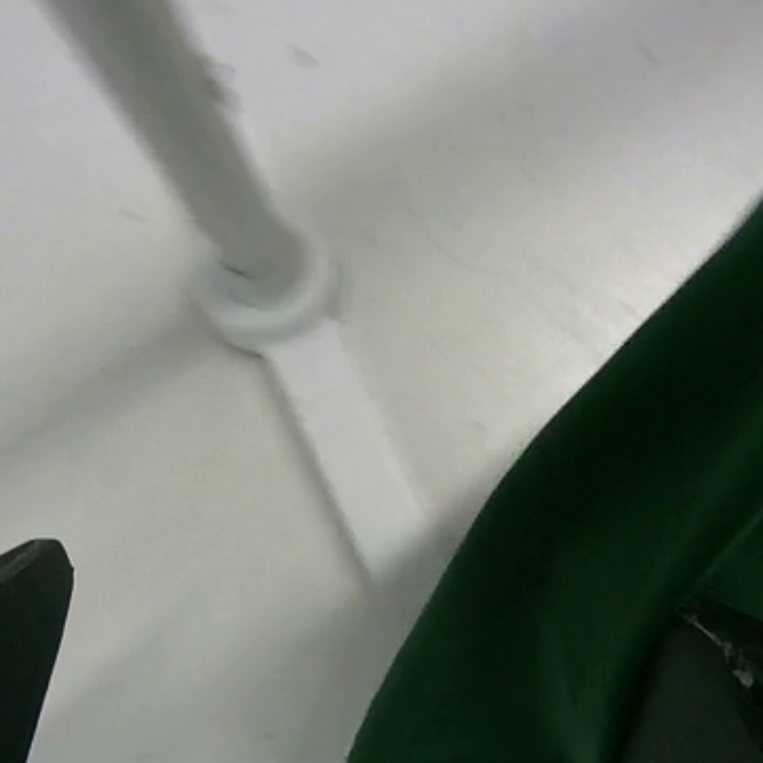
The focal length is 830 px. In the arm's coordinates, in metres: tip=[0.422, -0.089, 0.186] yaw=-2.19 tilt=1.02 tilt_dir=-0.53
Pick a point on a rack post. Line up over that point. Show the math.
Rack post: pixel (159, 108)
Where the gripper would land: (391, 566)
Offset right in the picture ≈ -0.037 m
Offset up in the picture ≈ 0.100 m
Picture right, in the arm's axes = (cos(yaw), sin(yaw)) = (cos(-2.19), sin(-2.19)) = (-0.580, -0.814)
Picture up, in the arm's axes = (-sin(yaw), cos(yaw)) = (0.814, -0.580)
Move = offset right * picture right + offset up * picture up = -0.037 * (-0.580, -0.814) + 0.100 * (0.814, -0.580) = (0.103, -0.028) m
New position = tip + move = (0.422, -0.089) + (0.103, -0.028) = (0.525, -0.117) m
Distance to move = sqrt(0.103^2 + (-0.028)^2) = 0.107 m
Lined up before moving (within 0.02 m)? 0.107 >= 0.02, so no
